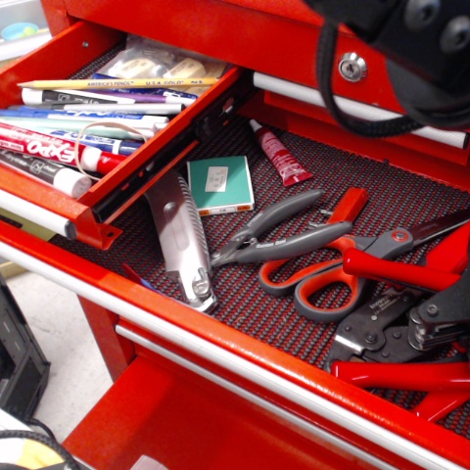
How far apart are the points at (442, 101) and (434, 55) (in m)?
0.016
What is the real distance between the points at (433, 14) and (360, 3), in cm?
1.7
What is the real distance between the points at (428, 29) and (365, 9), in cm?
1.6
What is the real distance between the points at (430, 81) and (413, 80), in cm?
1.7
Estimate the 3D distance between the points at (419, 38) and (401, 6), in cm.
1.0
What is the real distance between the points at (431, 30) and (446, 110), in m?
0.026
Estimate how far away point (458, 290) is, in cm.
29.7
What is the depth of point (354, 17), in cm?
13.4
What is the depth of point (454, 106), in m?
0.151
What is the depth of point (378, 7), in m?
0.127
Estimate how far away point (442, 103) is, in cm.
15.0
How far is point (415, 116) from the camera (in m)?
0.163
